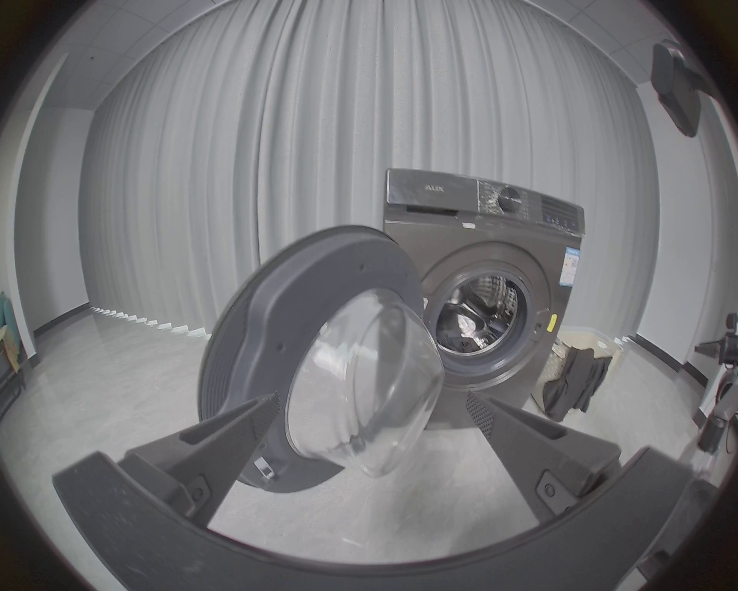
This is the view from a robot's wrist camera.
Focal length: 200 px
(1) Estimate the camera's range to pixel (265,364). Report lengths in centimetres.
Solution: 16.5 cm
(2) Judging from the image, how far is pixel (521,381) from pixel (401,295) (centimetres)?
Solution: 60.6 cm
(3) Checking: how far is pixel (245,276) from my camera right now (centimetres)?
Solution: 103.7 cm
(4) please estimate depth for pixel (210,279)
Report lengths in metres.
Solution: 1.052 m
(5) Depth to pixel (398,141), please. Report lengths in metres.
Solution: 0.844 m
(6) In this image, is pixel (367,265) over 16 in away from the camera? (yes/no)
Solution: No
